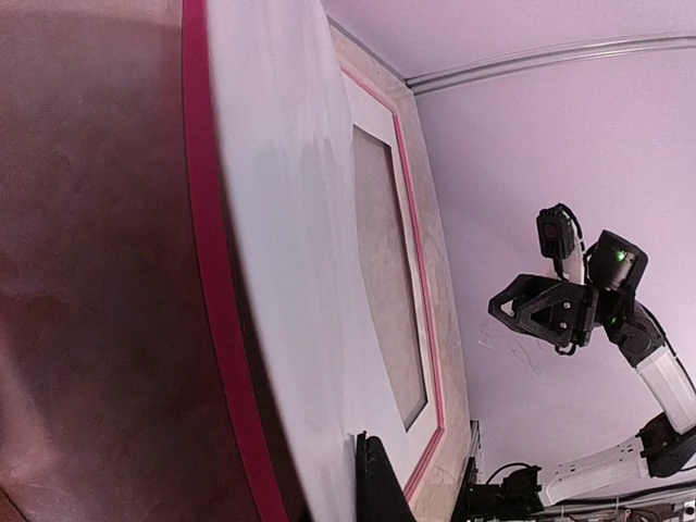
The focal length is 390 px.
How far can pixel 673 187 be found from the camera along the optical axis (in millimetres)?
539

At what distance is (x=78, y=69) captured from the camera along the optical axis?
0.380ft

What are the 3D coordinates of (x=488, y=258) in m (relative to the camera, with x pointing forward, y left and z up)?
(0.716, -0.272, 0.007)

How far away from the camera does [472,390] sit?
2.544ft

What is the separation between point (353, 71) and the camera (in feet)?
1.256

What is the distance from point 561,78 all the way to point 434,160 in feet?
1.013

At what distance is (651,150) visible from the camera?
54.7 cm

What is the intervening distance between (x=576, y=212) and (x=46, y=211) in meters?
0.756

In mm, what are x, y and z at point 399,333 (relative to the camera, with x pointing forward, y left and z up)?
(396, -53, -75)

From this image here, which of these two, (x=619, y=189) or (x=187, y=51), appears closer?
(x=187, y=51)

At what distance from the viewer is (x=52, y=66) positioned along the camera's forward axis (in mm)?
105

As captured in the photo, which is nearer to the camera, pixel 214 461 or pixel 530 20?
pixel 214 461

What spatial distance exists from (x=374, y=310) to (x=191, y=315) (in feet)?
0.680

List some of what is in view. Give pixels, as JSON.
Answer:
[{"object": "pink rail", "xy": [212, 262]}, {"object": "sheet", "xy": [295, 218]}]

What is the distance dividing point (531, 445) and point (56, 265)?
910 mm

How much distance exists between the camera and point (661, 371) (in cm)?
38.3

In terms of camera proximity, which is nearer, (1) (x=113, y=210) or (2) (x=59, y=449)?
(2) (x=59, y=449)

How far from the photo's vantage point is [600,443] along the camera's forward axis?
662mm
